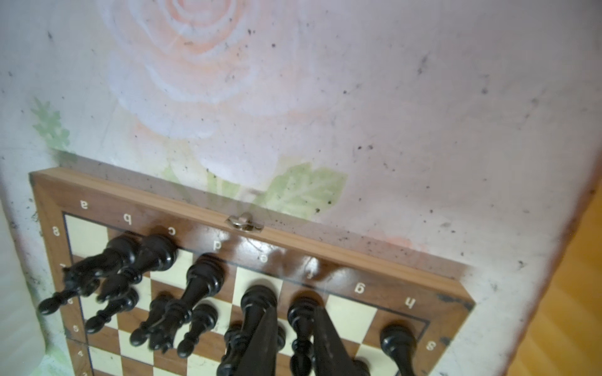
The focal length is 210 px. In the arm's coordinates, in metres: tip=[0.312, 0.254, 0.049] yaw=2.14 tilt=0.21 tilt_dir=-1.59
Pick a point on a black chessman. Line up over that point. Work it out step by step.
Black chessman: pixel (97, 267)
Going straight down, the gripper lands at: (299, 286)
Offset right in the image ≈ -0.093 m
Offset up in the image ≈ 0.018 m
Image right, in the arm's axes = (cos(yaw), sin(yaw)) = (cos(2.14), sin(2.14)) = (-0.539, 0.842)
Image up, in the arm's axes = (-sin(yaw), cos(yaw)) = (-0.842, -0.539)
Move = offset right · image right + offset up · image up = -0.093 · (-0.539, 0.842) + 0.018 · (-0.842, -0.539) = (0.035, -0.088) m
New position = tip + move = (0.312, 0.254) + (0.035, -0.088) = (0.347, 0.166) m
Length of the move = √(0.035² + (-0.088)²) = 0.095 m
Already lined up (within 0.02 m)? 0.095 ≥ 0.02, so no
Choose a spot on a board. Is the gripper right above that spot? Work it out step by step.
Board: pixel (88, 209)
Going straight down, the gripper lands at: (299, 286)
Offset right in the image ≈ -0.116 m
Offset up in the image ≈ 0.035 m
Image right, in the arm's axes = (cos(yaw), sin(yaw)) = (cos(2.14), sin(2.14)) = (-0.539, 0.842)
Image up, in the arm's axes = (-sin(yaw), cos(yaw)) = (-0.842, -0.539)
Move = offset right · image right + offset up · image up = -0.116 · (-0.539, 0.842) + 0.035 · (-0.842, -0.539) = (0.033, -0.117) m
New position = tip + move = (0.312, 0.254) + (0.033, -0.117) = (0.345, 0.137) m
Length of the move = √(0.033² + (-0.117)²) = 0.122 m
Lined up (within 0.02 m)? 0.122 ≥ 0.02, so no
